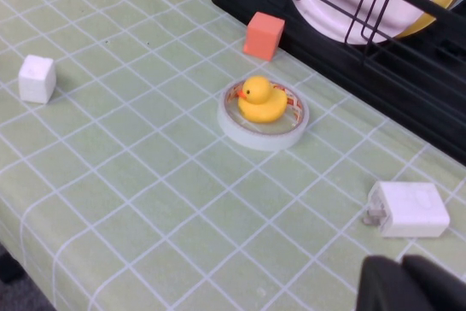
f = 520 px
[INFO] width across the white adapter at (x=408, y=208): 4.8 centimeters
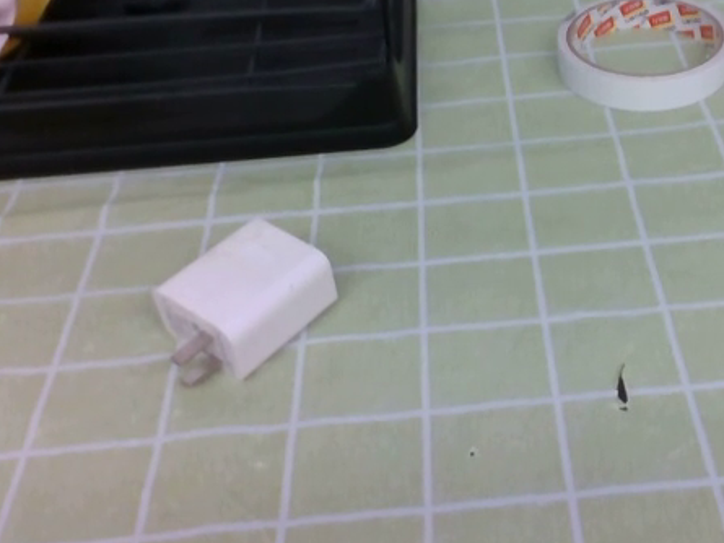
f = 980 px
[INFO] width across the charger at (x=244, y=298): 6.6 centimeters
